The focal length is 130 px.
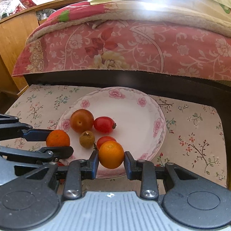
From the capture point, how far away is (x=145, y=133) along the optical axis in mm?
210

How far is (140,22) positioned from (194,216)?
0.930 feet

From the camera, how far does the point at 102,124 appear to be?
0.210 meters

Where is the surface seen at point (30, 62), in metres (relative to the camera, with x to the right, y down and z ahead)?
(-0.279, -0.181, 0.351)

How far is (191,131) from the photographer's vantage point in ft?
0.670

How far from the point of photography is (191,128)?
20.9cm

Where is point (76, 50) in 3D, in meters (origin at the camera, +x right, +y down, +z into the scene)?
(-0.094, -0.160, 0.288)

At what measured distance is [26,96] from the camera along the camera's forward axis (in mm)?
369

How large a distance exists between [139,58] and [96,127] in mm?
159

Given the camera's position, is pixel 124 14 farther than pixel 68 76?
No

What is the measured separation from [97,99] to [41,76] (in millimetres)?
253

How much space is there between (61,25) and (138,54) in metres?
0.209

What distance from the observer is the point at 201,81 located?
21.9 centimetres

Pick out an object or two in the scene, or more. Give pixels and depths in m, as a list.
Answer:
- pink flowered bedspread [127, 46]: 0.243 m
- white plate [144, 106]: 0.235 m
- wooden cabinet [10, 46]: 0.518 m
- cream floral cloth [194, 135]: 0.198 m
- red tomato [104, 125]: 0.210 m
- large red-brown fruit [81, 120]: 0.208 m

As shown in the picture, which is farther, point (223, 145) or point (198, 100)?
point (198, 100)

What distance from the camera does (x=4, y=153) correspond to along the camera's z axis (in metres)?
0.085

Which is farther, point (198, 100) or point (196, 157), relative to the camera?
point (198, 100)

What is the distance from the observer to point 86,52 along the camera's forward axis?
0.921ft
